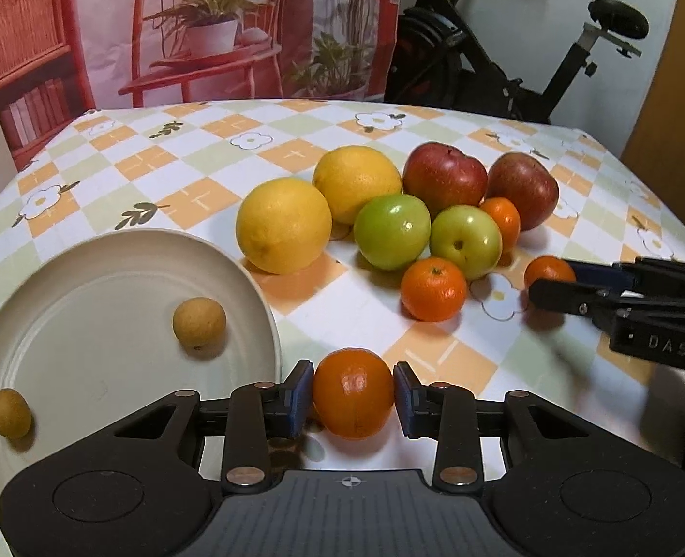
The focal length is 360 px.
please estimate depth for the point at (x=211, y=49)
Answer:
The depth of the point at (x=211, y=49) is 70.7 centimetres.
What's the depth of the point at (x=501, y=135) in this frame?
Answer:
The point at (x=501, y=135) has a depth from the camera of 42.4 centimetres.
what depth is the point at (x=206, y=104) at
Answer:
The z-distance from the camera to the point at (x=206, y=104) is 43.1 centimetres.
Guess how far the point at (x=265, y=105) is from the lens.
Answer:
Along the camera's viewing axis, the point at (x=265, y=105) is 42.7 centimetres out.
From the point at (x=206, y=104), how far is the point at (x=618, y=226)?
Answer:
The point at (x=206, y=104) and the point at (x=618, y=226) sit about 53.4 centimetres from each other.
The point at (x=211, y=49) and the point at (x=82, y=270): distance?
Answer:
The point at (x=211, y=49) and the point at (x=82, y=270) are 76.6 centimetres apart.
distance from camera to the point at (x=618, y=226)?
Answer:
The point at (x=618, y=226) lies at roughly 30.6 centimetres from the camera.
Quick one: depth of the point at (x=73, y=205)?
Answer:
The point at (x=73, y=205) sits 26.6 centimetres from the camera.
